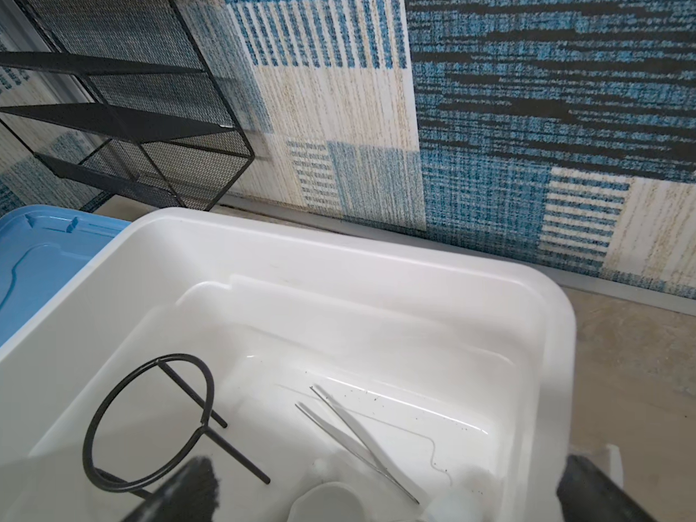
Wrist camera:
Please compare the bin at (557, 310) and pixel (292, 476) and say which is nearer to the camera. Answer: The bin at (557, 310).
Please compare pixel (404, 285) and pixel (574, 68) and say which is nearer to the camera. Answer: Pixel (404, 285).
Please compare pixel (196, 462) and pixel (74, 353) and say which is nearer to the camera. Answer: Pixel (196, 462).
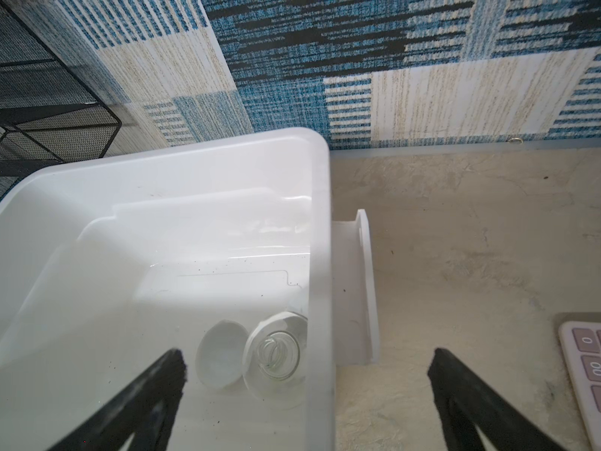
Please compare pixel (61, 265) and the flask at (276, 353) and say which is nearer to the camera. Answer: The flask at (276, 353).
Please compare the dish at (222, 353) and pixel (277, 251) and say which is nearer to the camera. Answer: The dish at (222, 353).
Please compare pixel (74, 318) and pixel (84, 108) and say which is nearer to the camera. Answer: Pixel (74, 318).
